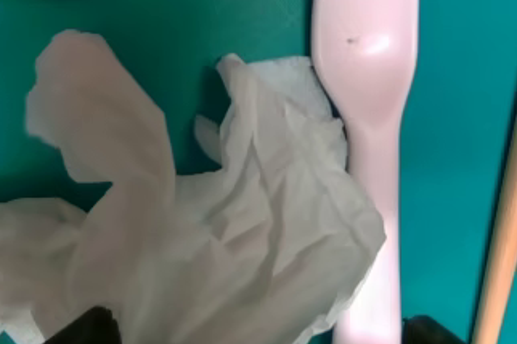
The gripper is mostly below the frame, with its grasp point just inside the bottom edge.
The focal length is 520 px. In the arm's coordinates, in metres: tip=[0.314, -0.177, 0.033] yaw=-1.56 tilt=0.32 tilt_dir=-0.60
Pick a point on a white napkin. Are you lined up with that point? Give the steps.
White napkin: at (222, 256)
Going straight down, the gripper lands at: (256, 336)
Error right in the image ≈ -0.006 m
Error up in the image ≈ 0.013 m
Image right, in the arm's axes = (cos(yaw), sin(yaw)) = (cos(-1.56), sin(-1.56)) = (0.011, -1.000)
Image up, in the arm's axes = (-sin(yaw), cos(yaw)) = (1.000, 0.011)
Move = error right × image right + error up × image up = -0.006 × (0.011, -1.000) + 0.013 × (1.000, 0.011) = (0.013, 0.006) m
Goal = tip + move = (0.314, -0.177) + (0.013, 0.006) = (0.327, -0.171) m
Distance to move = √(0.013² + 0.006²) = 0.014 m
Lined up (within 0.02 m)? 0.014 < 0.02, so yes
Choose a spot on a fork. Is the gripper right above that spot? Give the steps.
Fork: at (365, 4)
Going straight down, the gripper lands at: (256, 336)
Error right in the image ≈ 0.029 m
Error up in the image ≈ 0.062 m
Image right, in the arm's axes = (cos(yaw), sin(yaw)) = (cos(-1.56), sin(-1.56)) = (0.011, -1.000)
Image up, in the arm's axes = (-sin(yaw), cos(yaw)) = (1.000, 0.011)
Move = error right × image right + error up × image up = 0.029 × (0.011, -1.000) + 0.062 × (1.000, 0.011) = (0.062, -0.028) m
Goal = tip + move = (0.314, -0.177) + (0.062, -0.028) = (0.376, -0.205) m
Distance to move = √(0.062² + (-0.028)²) = 0.068 m
Lined up (within 0.02 m)? 0.068 ≥ 0.02, so no
